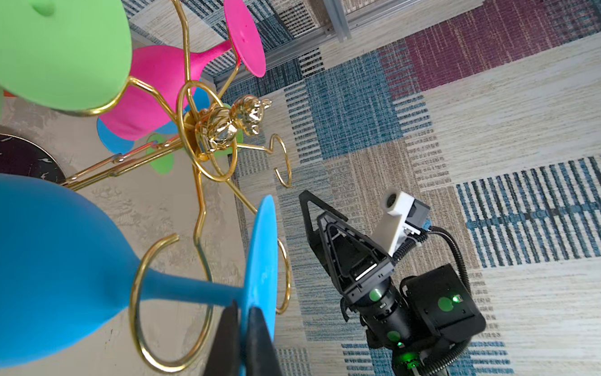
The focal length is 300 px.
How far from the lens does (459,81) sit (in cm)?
70.9

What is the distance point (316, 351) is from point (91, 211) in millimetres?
780

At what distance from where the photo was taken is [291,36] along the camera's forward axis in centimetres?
77.3

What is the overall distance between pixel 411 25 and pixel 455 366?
69.1 cm

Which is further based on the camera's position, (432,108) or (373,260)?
(432,108)

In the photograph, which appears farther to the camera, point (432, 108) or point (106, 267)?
point (432, 108)

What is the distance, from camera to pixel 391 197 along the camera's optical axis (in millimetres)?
413

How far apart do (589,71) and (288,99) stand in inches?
23.15

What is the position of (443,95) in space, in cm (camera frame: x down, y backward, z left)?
(-19.4, -71.8, -30.4)

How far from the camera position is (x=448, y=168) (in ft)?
2.350

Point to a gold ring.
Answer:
[172, 358]

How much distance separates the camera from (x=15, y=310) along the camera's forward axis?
3.86 inches

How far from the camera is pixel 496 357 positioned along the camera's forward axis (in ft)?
2.298

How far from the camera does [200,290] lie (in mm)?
109

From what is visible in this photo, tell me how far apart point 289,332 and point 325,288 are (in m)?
0.149

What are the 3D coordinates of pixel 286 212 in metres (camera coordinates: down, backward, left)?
(0.058, -0.834, 0.048)

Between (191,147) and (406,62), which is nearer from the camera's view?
(191,147)

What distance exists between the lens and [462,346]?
0.410 m
